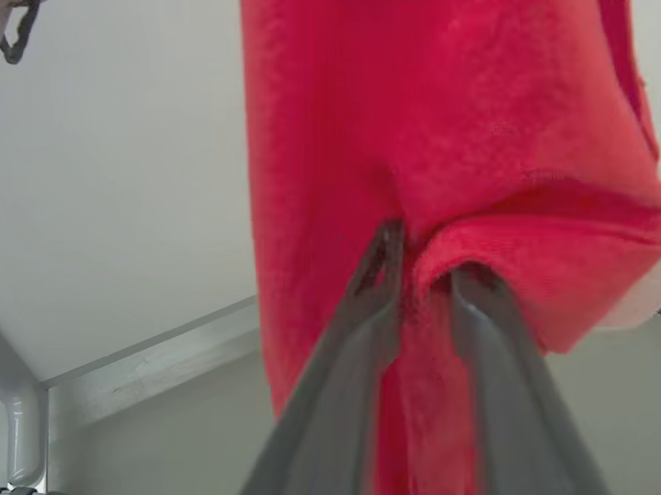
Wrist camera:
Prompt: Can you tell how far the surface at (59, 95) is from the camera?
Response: The camera is 596 millimeters from the surface at (59, 95).

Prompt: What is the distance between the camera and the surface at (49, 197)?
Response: The depth is 641 millimeters.

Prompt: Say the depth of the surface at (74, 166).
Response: Roughly 634 millimeters.

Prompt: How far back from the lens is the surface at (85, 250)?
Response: It's about 680 millimeters away.

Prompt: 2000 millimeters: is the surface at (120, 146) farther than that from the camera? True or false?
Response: False.

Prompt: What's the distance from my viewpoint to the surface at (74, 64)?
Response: It's 585 millimeters away.

